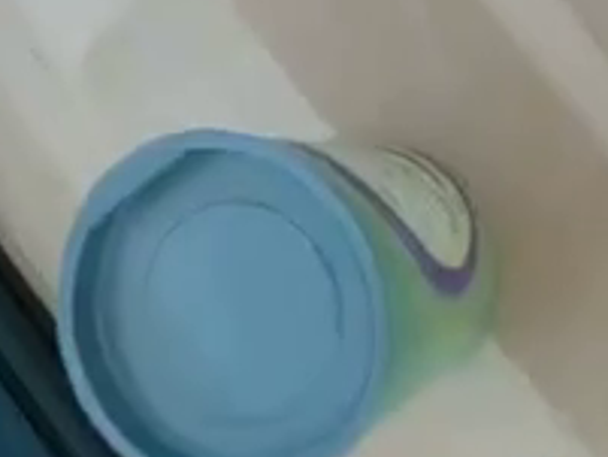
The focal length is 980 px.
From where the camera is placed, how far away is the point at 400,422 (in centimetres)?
24.2

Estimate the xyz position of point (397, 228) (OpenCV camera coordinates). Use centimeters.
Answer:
(1.7, 0.0, 18.1)

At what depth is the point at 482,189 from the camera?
230mm

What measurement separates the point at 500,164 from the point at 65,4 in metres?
0.125

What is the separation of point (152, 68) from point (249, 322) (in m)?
0.113

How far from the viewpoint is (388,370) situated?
6.44 inches

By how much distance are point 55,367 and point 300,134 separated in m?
0.097

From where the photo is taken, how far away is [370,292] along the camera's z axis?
0.162 metres

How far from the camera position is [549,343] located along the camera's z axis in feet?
0.742

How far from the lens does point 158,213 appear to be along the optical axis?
175mm

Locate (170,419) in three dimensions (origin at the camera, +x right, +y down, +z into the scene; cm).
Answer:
(-2.4, 3.4, 17.3)

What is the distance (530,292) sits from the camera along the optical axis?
0.227 m

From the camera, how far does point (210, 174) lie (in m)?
0.172

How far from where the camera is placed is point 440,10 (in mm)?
231

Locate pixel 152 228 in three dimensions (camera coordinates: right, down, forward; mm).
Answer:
(-27, 0, 175)

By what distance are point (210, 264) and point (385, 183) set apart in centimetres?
4.2

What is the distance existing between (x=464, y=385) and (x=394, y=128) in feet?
0.211
